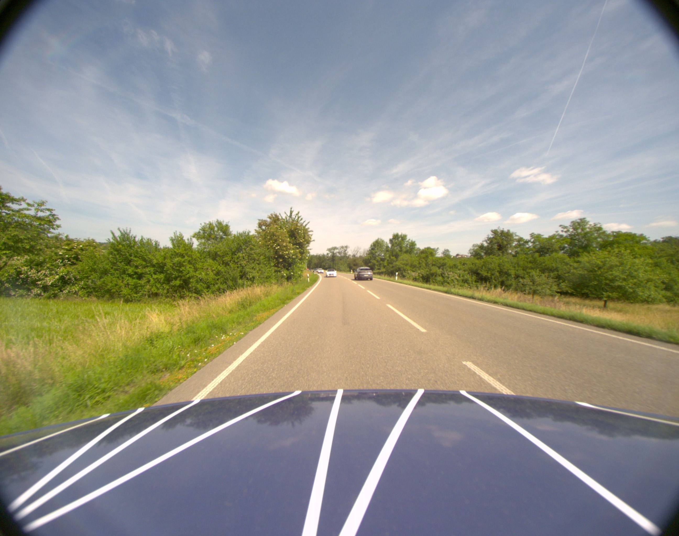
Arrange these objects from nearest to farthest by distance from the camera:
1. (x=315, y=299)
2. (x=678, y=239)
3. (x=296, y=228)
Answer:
(x=315, y=299)
(x=296, y=228)
(x=678, y=239)

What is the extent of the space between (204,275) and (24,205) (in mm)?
9397

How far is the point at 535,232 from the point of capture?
1514 inches

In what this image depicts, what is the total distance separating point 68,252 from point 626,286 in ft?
141

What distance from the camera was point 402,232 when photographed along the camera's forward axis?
5595 centimetres

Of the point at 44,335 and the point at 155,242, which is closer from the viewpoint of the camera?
the point at 44,335

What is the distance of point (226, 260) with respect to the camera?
16.6 m

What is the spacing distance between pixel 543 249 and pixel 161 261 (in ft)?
154

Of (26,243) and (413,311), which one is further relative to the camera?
(26,243)

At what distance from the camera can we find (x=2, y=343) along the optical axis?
6.90m

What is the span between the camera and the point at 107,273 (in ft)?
47.2

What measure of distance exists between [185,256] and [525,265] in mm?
39999

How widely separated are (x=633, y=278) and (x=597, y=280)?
2.13 meters

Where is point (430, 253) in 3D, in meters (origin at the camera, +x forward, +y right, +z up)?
(39.84, 14.91, 2.88)

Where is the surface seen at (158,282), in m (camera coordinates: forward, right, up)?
(15.97, -12.20, -0.76)

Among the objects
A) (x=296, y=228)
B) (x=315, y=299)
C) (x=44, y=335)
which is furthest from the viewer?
(x=296, y=228)

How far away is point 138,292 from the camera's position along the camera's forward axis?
14.7 m

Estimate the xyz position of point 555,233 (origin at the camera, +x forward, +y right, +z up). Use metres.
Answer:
(37.13, 33.43, 5.73)

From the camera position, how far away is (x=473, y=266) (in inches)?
1401

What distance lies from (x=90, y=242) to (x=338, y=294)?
72.4ft

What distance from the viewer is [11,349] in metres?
6.40

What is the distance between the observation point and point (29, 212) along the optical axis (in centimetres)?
1357

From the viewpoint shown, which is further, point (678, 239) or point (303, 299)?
point (678, 239)
